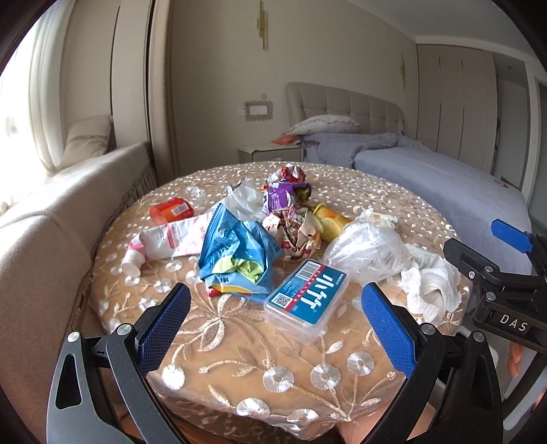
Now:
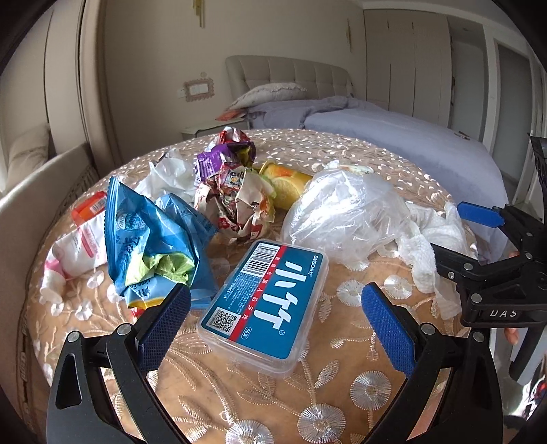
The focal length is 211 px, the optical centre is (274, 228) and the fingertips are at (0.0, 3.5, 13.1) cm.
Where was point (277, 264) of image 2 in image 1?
[317, 275]
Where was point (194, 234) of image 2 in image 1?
[268, 251]
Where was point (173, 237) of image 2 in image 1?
[254, 251]
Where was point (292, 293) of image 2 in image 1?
[324, 291]
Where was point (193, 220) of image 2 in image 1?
[269, 243]
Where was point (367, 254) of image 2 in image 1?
[377, 280]
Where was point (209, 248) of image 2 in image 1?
[274, 262]
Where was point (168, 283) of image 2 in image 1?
[242, 278]
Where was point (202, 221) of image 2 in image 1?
[274, 244]
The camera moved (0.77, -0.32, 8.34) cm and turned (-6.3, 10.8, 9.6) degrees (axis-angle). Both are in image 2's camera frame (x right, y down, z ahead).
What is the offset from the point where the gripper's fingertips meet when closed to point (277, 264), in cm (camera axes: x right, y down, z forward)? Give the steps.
Same point in image 1: (317, 275)
Lens distortion: small
Corrected for the turn = (317, 275) rotated by (6.3, -10.8, -9.6) degrees = (281, 246)
Disparity in y = 246 − 264 = -18 px
Pixels from centre = 246 − 228 = 18 px
Depth = (focal length × move down − pixels from centre × move ahead) / disparity = (211 × (-0.32) − 18 × 8.34) / (-18) = (-67.52 − 150.12) / (-18) = -217.64 / (-18) = 12.1 cm
Right of the camera = (x − centre x) × depth / focal length = (277 − 274) × 12.1 / 211 = 0.2 cm
Down from the camera = (y − centre y) × depth / focal length = (264 − 228) × 12.1 / 211 = 2.1 cm
Offset = (right, down, depth) − fingertips = (0.2, 2.1, 12.1) − (0.0, 3.5, 13.1) = (0.2, -1.4, -1.0) cm
Between the fingers? maybe
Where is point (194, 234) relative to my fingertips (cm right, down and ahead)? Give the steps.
Same point in image 1: (268, 251)
Lens distortion: too large to triangulate
Estimated depth ≈ 12.5 cm
Right of the camera ≈ -4.9 cm
Down from the camera ≈ 0.4 cm
Offset = (right, down, depth) − fingertips = (-4.9, 0.4, 12.5) − (0.0, 3.5, 13.1) = (-4.9, -3.1, -0.6) cm
Between the fingers? no
